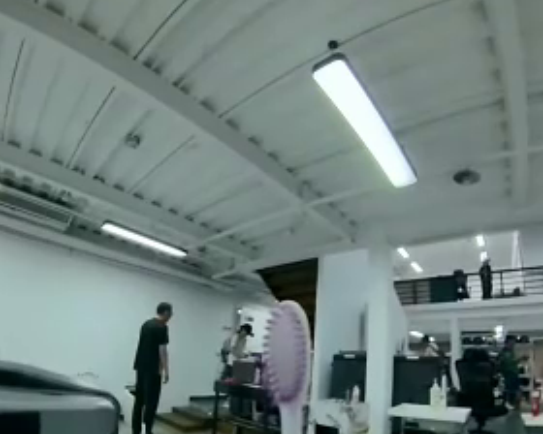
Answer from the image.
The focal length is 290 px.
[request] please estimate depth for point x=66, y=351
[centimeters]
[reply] ~350.4 centimeters
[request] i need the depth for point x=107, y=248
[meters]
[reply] ~4.161 meters
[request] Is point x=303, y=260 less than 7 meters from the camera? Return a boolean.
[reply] True
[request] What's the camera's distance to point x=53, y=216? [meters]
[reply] ~3.428 meters
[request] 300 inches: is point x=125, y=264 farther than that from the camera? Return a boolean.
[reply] False
